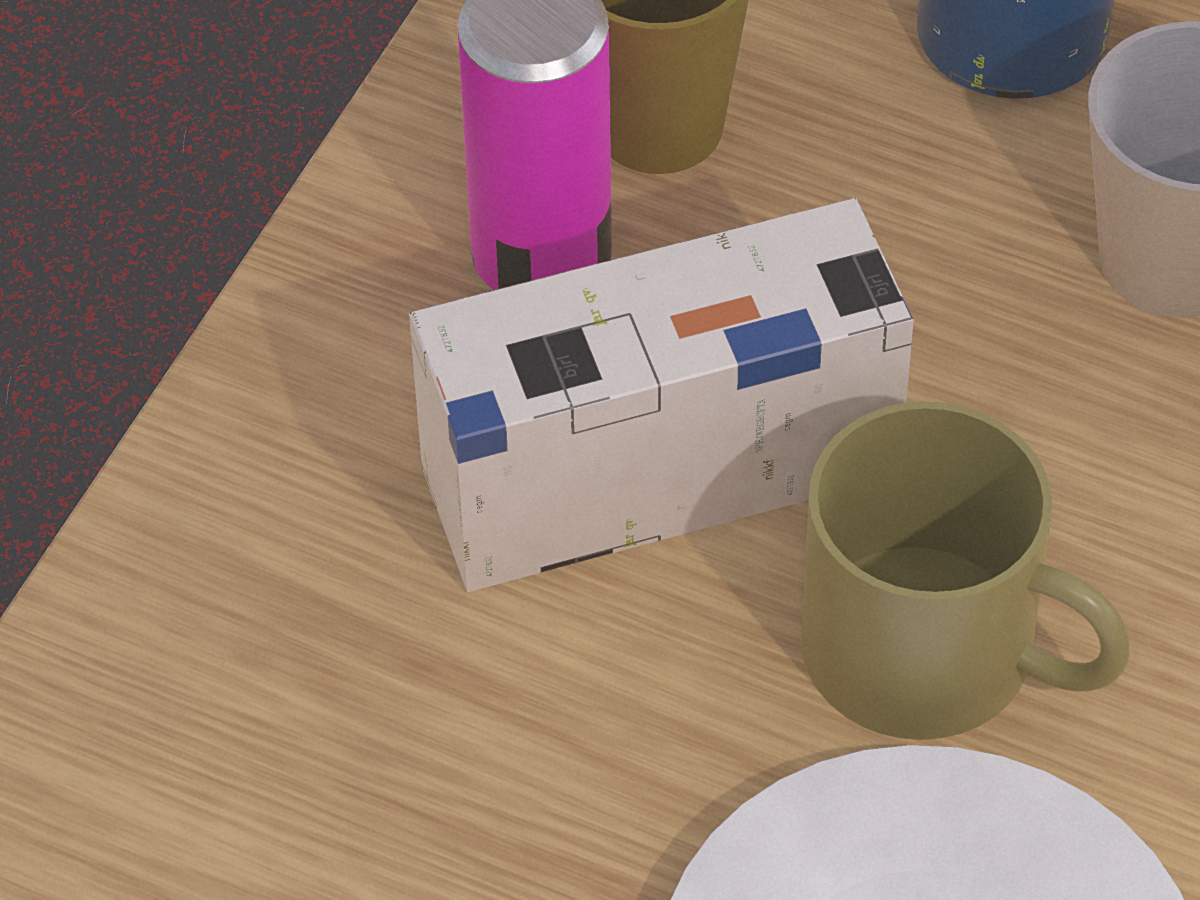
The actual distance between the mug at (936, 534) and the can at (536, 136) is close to 0.2 meters.
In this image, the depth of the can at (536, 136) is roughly 1.4 meters.
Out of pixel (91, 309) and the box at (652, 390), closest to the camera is the box at (652, 390).
